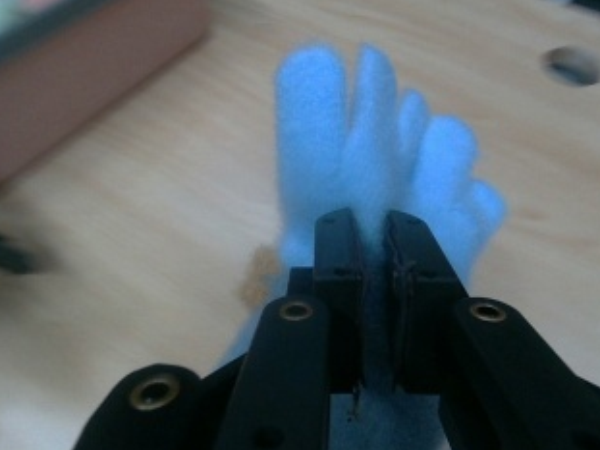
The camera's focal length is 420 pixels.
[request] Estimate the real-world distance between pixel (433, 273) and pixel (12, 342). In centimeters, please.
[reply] ~24.6cm
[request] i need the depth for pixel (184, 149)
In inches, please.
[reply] ~11.9in
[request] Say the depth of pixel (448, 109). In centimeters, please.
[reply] ~31.8cm
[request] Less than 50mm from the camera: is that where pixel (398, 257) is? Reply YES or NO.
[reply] NO
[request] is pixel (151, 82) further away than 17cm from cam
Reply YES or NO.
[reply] YES
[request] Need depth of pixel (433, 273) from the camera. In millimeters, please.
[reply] ~78mm
